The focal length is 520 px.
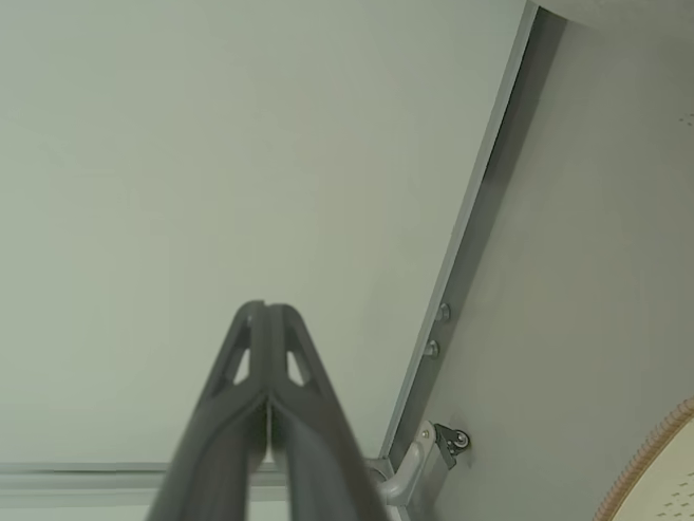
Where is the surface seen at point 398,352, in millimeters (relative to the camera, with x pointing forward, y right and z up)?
(1004, 94, -174)

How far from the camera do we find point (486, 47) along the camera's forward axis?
75.9cm

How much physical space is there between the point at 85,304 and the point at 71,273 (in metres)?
0.064

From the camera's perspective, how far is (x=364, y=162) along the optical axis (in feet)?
2.628

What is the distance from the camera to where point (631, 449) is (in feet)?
2.128

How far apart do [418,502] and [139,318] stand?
2.222 feet

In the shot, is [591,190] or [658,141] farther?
[591,190]

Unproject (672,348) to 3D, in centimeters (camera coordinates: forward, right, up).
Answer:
(60.9, 34.0, -9.4)

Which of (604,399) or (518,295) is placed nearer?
(604,399)

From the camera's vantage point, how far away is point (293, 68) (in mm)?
709

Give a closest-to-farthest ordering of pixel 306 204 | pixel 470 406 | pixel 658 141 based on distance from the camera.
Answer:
pixel 658 141 < pixel 306 204 < pixel 470 406

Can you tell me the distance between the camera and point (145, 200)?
0.743 metres

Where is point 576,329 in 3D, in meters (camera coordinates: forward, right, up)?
(0.740, 0.296, -0.091)

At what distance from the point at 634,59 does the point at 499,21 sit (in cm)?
17.3

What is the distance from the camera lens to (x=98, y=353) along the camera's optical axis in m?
0.851

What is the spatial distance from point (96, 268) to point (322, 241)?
368 millimetres

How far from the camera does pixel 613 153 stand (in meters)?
0.696

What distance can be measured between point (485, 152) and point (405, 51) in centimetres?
20.5

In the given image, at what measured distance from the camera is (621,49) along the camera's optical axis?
2.242 feet

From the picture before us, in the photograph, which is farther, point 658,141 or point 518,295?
point 518,295

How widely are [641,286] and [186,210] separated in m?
0.595

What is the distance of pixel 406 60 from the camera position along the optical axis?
742 millimetres

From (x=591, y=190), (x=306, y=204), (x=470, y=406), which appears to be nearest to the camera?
(x=591, y=190)
